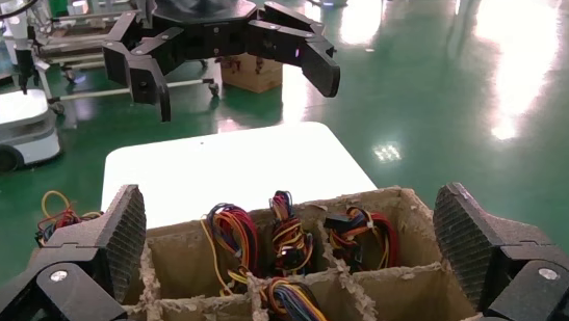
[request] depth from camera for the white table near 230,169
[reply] The white table near 230,169 sits about 3.5 feet away.
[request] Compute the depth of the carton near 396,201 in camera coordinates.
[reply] Estimated at 1.7 feet.
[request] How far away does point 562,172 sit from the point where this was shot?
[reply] Looks like 7.6 feet.
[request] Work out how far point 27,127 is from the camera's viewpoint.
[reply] That's 7.6 feet.
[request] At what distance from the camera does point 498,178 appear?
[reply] The camera is 7.5 feet from point 498,178.
